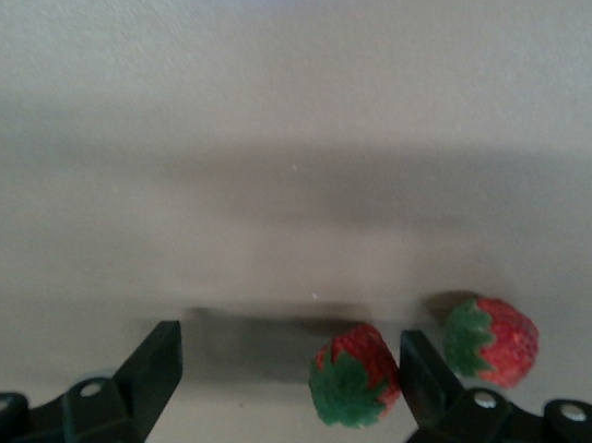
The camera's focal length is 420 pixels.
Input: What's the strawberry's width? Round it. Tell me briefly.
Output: Somewhere near 3 cm.
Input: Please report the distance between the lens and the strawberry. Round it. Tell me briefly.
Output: I'd say 14 cm.
